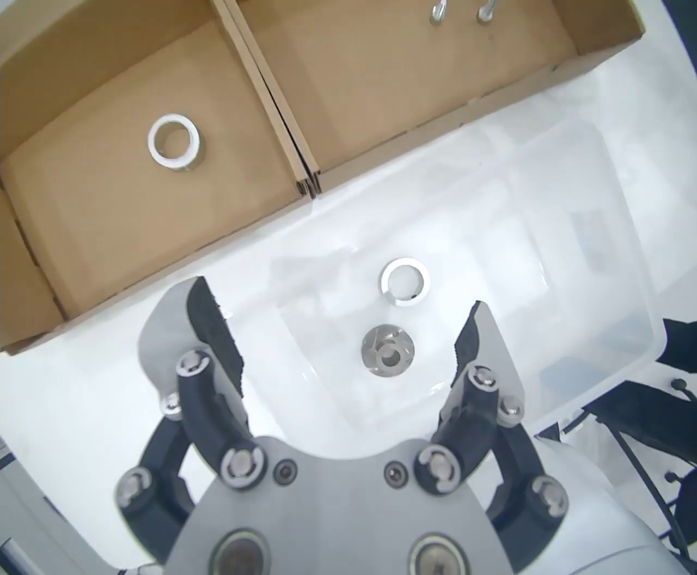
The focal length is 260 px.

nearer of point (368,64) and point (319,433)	Point (368,64).
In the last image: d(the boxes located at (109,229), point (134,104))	13 centimeters.
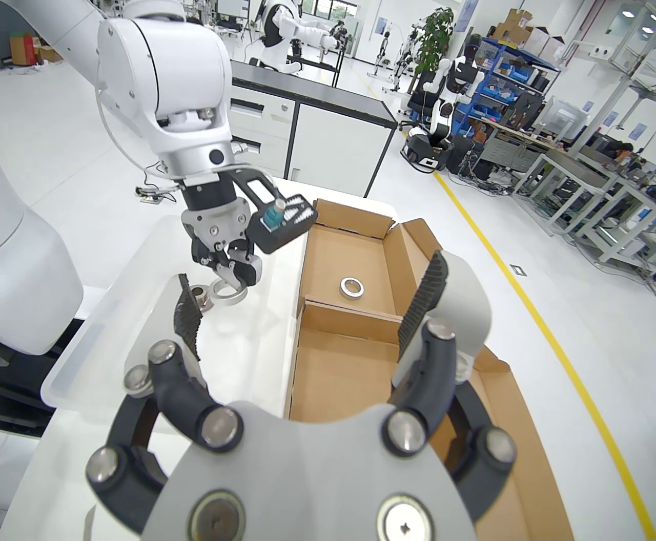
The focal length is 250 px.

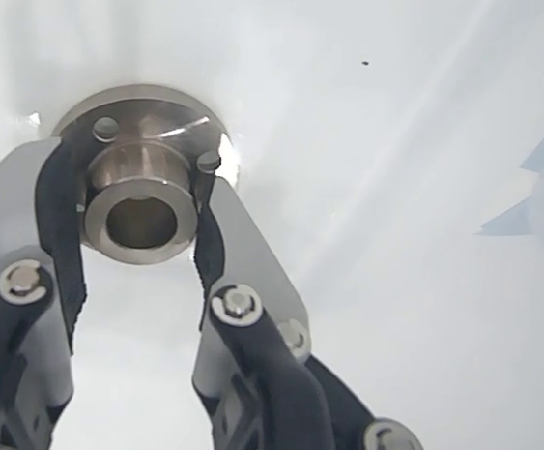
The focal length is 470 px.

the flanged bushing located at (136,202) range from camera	12 centimeters.
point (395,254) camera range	18 centimeters.
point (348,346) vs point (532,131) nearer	Point (532,131).
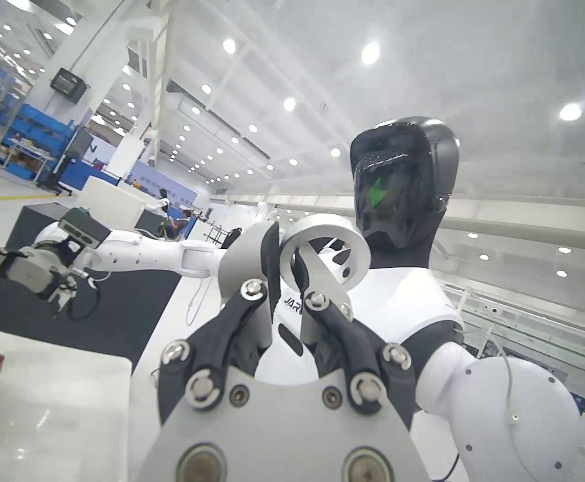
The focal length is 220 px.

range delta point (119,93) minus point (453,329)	572 centimeters.
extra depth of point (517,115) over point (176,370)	334 centimeters.
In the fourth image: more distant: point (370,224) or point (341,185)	Point (341,185).
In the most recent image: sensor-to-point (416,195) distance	35 centimeters.
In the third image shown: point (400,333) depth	22 centimeters.
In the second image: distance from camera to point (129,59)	17 centimeters.
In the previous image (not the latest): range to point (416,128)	15 centimeters.
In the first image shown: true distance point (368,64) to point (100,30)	24 centimeters.
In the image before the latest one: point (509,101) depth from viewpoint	15 centimeters.
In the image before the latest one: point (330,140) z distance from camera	14 centimeters.
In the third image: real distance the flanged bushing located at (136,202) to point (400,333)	14 centimeters.
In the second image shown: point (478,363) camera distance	49 centimeters.
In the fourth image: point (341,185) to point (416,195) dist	711 centimeters.
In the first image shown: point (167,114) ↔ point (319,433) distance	37 centimeters.
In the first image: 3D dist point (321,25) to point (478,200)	23 centimeters.
